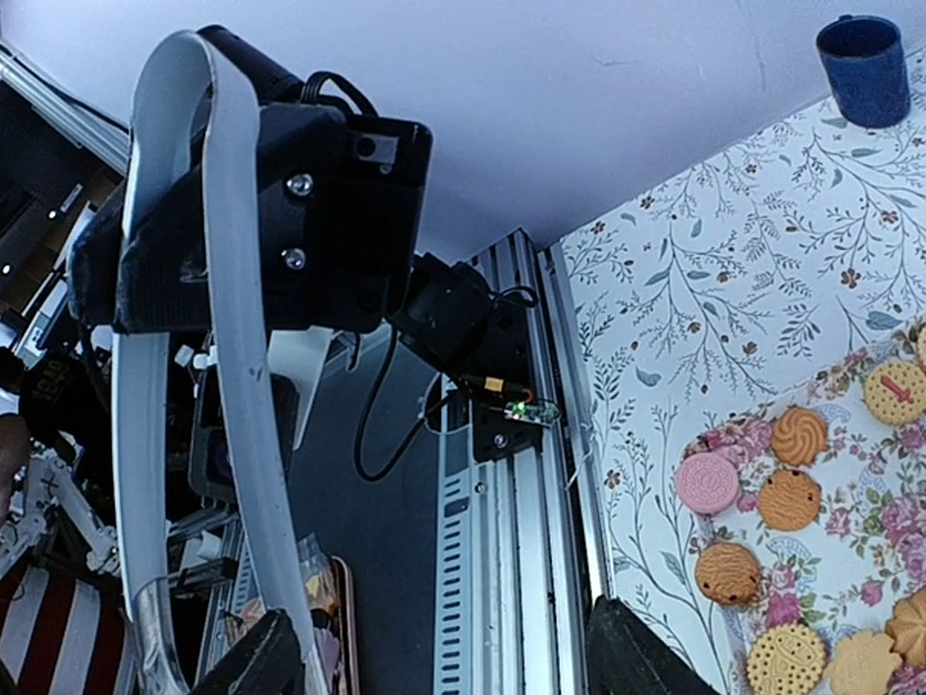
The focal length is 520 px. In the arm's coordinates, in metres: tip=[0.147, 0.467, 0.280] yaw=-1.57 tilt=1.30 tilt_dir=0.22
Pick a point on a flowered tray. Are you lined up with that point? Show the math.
Flowered tray: pixel (836, 574)
Spot straight below the gripper: (721, 692)
Error right in the image ≈ 0.088 m
Error up in the image ≈ 0.044 m
Image right, in the arm's axes = (cos(yaw), sin(yaw)) = (cos(-1.57), sin(-1.57)) = (0.001, -1.000)
Image up, in the arm's axes = (-sin(yaw), cos(yaw)) = (1.000, 0.001)
Move = error right × image right + error up × image up = 0.088 × (0.001, -1.000) + 0.044 × (1.000, 0.001) = (0.044, -0.088) m
Goal = tip + move = (0.147, 0.467) + (0.044, -0.088) = (0.191, 0.379) m
Length of the move = √(0.044² + (-0.088)²) = 0.098 m
Lined up (within 0.02 m)? 0.098 ≥ 0.02, so no
